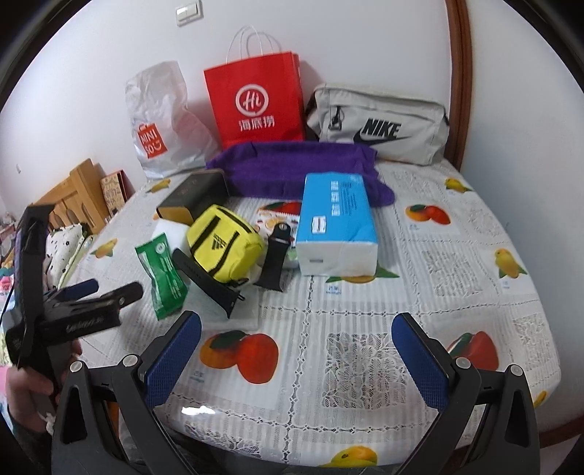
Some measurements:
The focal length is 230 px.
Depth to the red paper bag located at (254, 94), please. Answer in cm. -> 45.3
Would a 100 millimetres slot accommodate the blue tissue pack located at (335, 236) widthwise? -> Yes
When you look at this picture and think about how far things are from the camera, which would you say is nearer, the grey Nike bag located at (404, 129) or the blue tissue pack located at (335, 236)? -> blue tissue pack
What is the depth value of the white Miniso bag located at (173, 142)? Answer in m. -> 0.465
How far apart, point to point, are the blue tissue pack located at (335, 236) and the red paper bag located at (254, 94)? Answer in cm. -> 45.2
